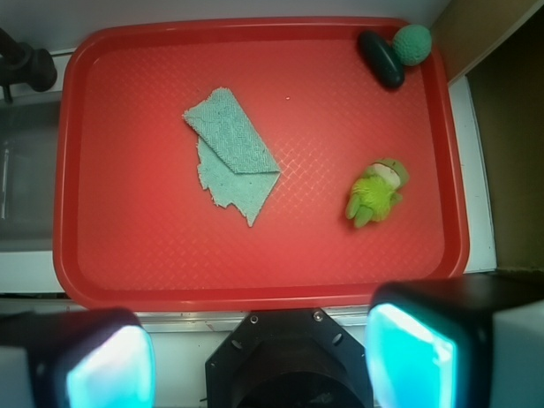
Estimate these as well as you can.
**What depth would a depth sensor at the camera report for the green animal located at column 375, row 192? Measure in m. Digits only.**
0.284

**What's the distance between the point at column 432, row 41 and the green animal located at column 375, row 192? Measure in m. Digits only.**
0.200

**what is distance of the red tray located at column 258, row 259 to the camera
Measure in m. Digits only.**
0.298

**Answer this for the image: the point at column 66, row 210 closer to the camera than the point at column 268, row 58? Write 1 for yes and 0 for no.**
1

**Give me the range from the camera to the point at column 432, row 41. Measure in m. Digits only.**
0.328

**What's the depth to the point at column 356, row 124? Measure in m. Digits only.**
0.322

